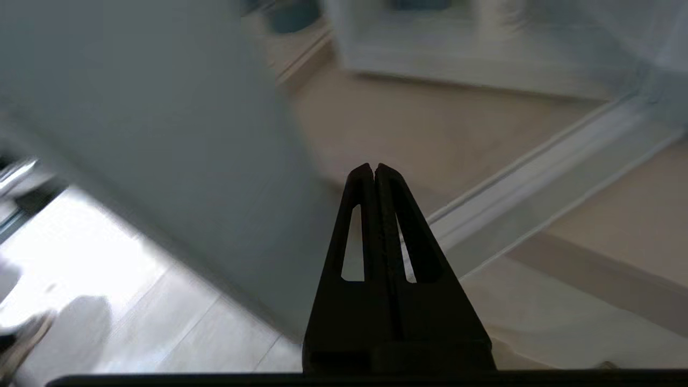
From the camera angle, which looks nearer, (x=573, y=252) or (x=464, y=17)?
(x=573, y=252)

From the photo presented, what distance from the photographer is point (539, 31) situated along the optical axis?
1.236 feet

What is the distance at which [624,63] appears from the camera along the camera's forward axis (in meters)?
0.295

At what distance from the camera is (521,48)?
0.374 m

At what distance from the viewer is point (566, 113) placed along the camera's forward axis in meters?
0.367

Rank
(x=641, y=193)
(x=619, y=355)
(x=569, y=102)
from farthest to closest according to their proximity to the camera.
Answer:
(x=619, y=355) > (x=569, y=102) > (x=641, y=193)

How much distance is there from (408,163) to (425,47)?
15.0 centimetres

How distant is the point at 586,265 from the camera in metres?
0.318

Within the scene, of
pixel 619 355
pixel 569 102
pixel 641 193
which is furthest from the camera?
pixel 619 355

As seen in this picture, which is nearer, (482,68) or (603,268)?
(603,268)

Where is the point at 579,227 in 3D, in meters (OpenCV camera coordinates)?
(0.204, 0.028, 0.303)

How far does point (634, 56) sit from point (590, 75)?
49 mm

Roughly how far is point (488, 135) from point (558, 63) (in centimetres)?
9.4

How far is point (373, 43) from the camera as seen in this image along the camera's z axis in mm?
465

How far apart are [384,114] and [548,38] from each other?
19.5 cm

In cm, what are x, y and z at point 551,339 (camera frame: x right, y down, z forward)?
(35.7, 25.0, 59.7)

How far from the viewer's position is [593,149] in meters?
0.335

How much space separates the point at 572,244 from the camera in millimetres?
303

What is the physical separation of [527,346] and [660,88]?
51.9cm

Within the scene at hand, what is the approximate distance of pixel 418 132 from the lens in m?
0.419

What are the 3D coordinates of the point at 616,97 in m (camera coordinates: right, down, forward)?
(0.254, -0.090, 0.324)

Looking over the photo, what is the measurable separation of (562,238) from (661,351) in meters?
0.330

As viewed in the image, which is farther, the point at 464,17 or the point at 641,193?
the point at 464,17
